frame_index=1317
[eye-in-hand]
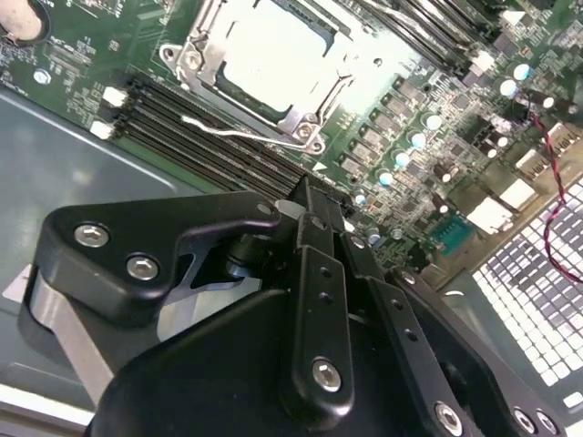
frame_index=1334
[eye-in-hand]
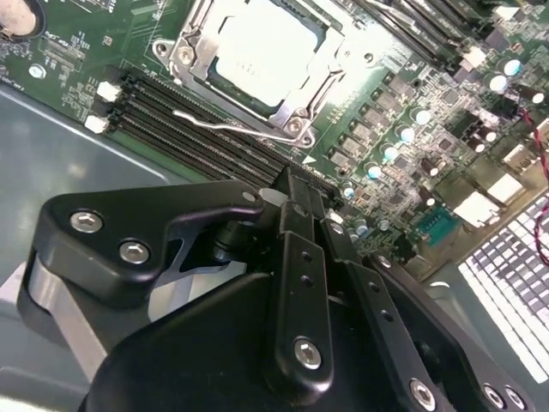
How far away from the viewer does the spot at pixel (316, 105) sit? I'd estimate 7.6 inches.
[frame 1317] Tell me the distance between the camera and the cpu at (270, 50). It's 7.2 inches away.
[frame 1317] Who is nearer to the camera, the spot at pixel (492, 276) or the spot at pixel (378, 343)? That's the spot at pixel (378, 343).
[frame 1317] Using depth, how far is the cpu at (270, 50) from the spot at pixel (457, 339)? Roughly 6.1 inches.
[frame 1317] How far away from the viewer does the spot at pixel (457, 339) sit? I'd say 3.9 inches.
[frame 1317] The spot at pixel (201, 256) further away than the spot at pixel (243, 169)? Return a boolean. False
